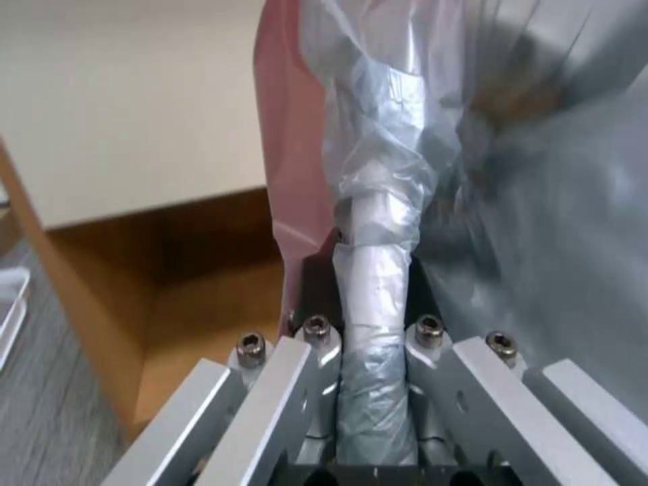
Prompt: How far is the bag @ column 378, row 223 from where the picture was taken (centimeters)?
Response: ~10.0 cm

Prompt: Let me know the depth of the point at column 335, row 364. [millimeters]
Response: ~95 mm

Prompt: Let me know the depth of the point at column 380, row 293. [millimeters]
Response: ~98 mm

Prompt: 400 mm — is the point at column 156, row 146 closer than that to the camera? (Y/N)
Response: Y

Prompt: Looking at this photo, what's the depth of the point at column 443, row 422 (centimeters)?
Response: ~9.0 cm

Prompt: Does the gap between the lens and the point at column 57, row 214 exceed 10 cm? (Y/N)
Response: Y

